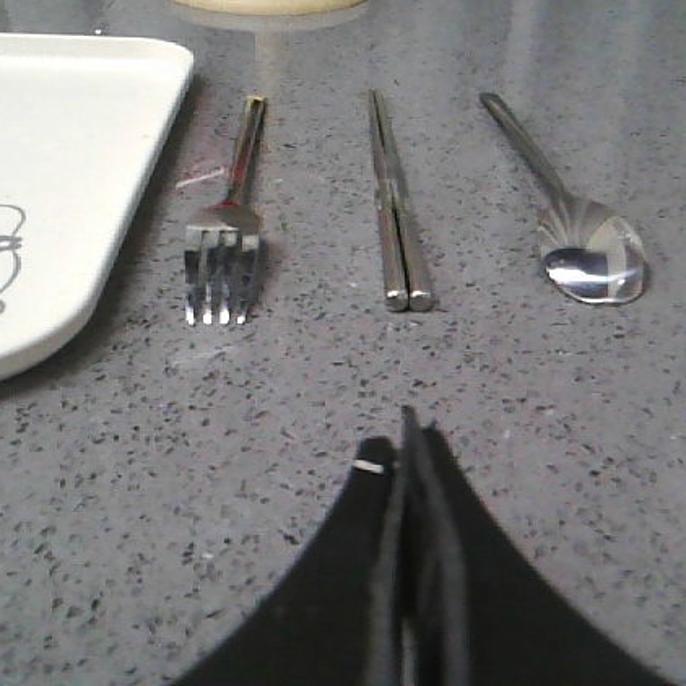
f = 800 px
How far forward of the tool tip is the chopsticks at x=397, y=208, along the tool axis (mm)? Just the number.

188

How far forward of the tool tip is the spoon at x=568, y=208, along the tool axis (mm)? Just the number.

184

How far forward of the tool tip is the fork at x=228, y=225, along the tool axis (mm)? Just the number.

150

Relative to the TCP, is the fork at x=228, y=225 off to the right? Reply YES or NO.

NO

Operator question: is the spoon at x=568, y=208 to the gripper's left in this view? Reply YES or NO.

NO

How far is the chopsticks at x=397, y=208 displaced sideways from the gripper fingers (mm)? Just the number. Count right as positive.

-2

